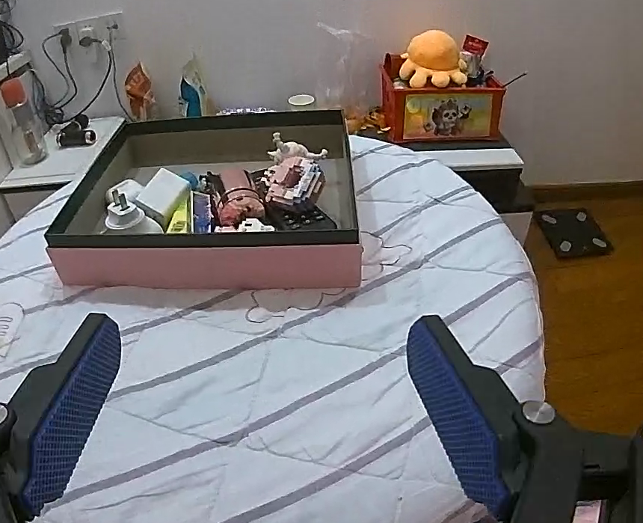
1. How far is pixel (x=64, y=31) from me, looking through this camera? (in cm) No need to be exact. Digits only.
114
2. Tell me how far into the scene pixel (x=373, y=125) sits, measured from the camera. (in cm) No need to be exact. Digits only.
129
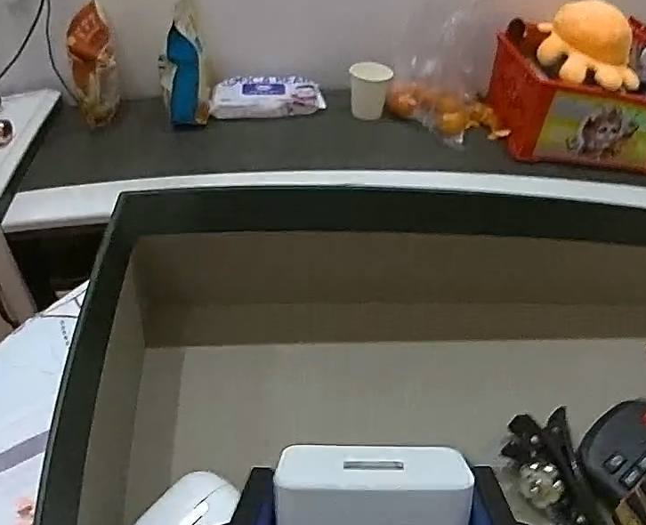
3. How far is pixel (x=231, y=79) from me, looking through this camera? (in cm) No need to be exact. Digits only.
99
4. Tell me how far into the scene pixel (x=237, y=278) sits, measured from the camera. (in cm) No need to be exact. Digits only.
19
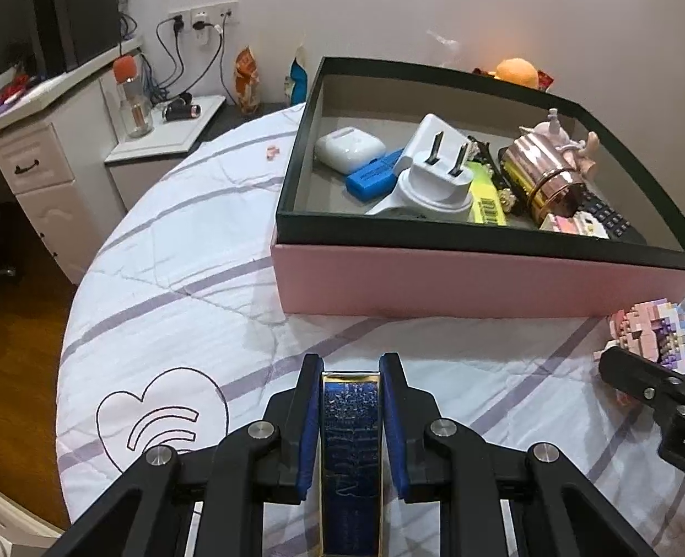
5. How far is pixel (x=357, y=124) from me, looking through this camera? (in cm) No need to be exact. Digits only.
28
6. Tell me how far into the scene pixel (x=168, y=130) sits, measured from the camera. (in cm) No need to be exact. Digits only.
85
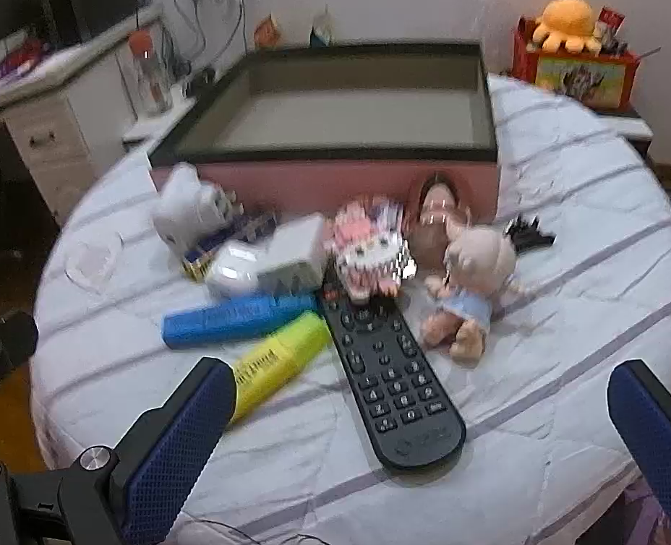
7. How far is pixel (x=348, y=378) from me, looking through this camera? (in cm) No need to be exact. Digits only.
23
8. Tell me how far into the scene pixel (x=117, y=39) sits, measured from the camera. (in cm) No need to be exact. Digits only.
107
